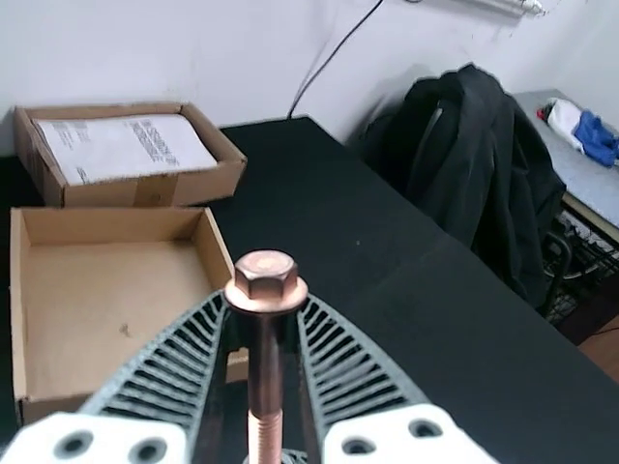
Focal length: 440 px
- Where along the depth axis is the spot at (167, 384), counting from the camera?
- Somewhere near 8.9 cm.
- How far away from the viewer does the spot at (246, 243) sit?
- About 45.5 cm from the camera.
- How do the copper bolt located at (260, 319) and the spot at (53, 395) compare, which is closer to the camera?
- Looks like the copper bolt located at (260, 319).
